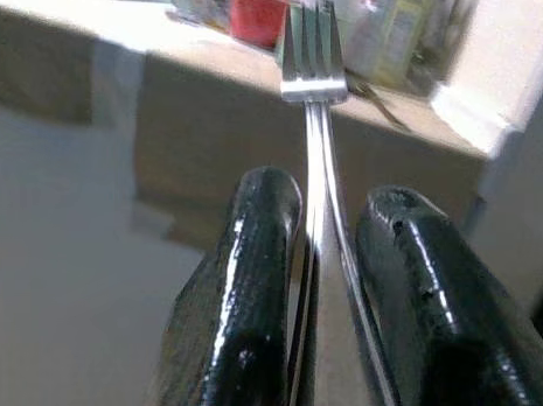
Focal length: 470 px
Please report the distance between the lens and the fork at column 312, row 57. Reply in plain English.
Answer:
Its depth is about 161 mm.
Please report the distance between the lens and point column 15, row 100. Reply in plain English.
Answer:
Its depth is about 442 mm.
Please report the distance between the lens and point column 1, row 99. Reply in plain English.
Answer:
Its depth is about 444 mm.
